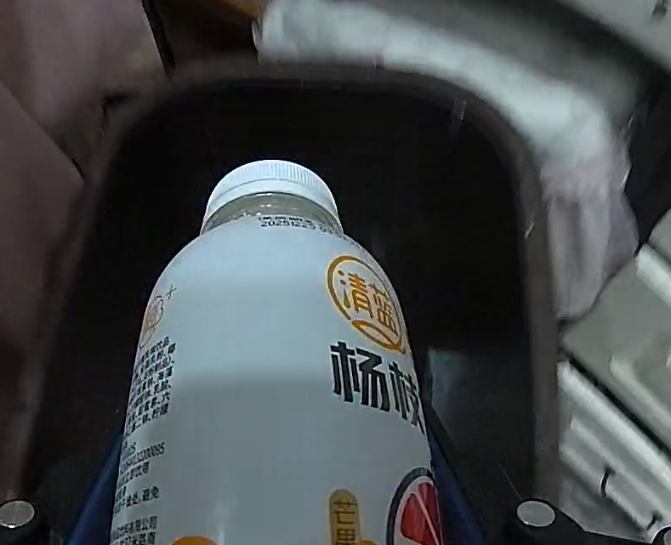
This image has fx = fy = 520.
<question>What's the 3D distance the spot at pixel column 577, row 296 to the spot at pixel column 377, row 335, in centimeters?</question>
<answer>around 35.4 cm</answer>
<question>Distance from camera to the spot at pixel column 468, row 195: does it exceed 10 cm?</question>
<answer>yes</answer>
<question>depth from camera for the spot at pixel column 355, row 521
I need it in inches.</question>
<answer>around 2.7 in</answer>
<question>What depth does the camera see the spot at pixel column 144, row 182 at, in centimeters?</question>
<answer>around 26.1 cm</answer>
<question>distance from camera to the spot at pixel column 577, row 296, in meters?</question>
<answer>around 0.397 m</answer>
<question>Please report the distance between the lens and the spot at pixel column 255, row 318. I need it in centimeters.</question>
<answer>around 9.4 cm</answer>
